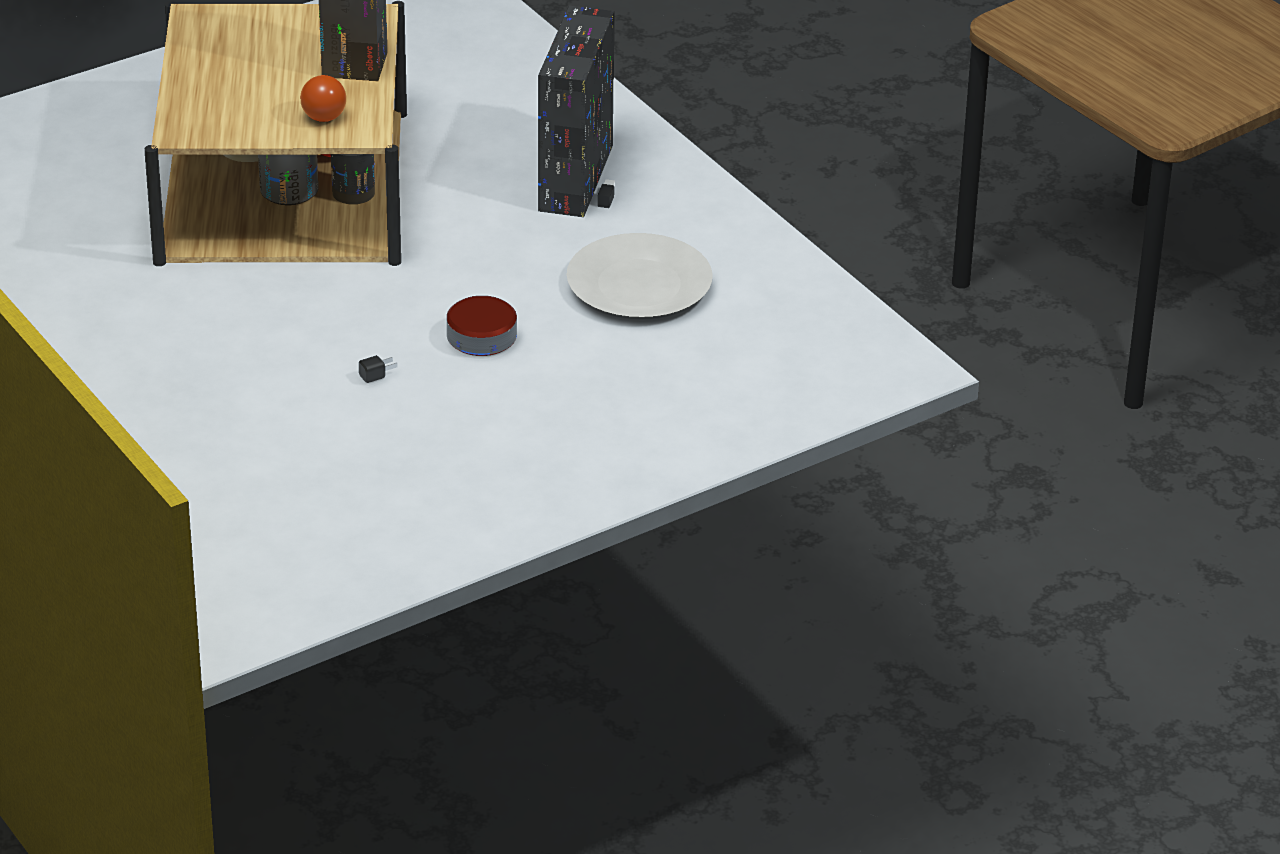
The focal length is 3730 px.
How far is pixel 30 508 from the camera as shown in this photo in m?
4.214

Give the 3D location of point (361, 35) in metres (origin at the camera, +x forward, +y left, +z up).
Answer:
(4.611, 0.345, 0.484)

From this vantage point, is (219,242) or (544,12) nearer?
(219,242)

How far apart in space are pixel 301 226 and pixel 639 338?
477mm

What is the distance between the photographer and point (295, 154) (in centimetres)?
466.4

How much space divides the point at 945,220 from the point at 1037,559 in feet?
2.751

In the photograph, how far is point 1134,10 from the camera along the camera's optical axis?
215.42 inches

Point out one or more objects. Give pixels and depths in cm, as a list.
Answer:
- plate [639,274]: 461.3 cm
- plug [606,194]: 472.6 cm

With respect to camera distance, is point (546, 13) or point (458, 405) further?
point (546, 13)

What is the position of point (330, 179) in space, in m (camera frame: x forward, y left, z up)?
(4.761, 0.395, 0.316)

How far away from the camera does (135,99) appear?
4.920 metres

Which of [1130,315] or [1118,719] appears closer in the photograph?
[1118,719]

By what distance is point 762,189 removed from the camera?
5.907 m

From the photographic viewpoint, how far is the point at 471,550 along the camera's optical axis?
418.6 cm

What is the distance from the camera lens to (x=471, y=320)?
4.477 metres

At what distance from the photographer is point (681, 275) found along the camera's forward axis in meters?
4.610

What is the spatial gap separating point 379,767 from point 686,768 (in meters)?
0.398

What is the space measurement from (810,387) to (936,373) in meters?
0.155
